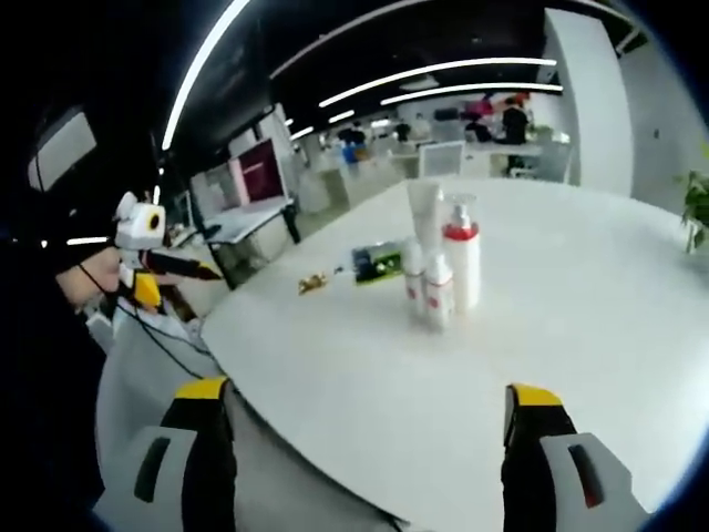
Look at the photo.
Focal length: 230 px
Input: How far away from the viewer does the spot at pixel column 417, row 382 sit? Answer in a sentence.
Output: The depth of the spot at pixel column 417, row 382 is 250 millimeters.
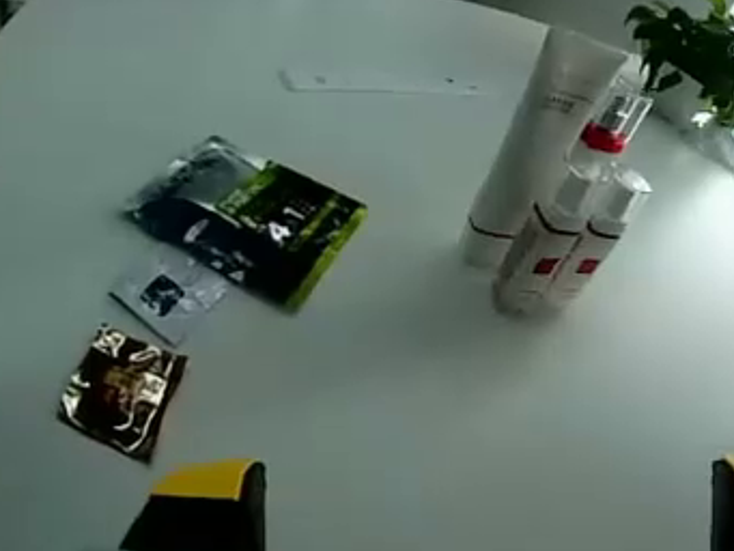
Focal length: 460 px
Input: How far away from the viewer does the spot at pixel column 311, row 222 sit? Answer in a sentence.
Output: The depth of the spot at pixel column 311, row 222 is 328 millimeters.
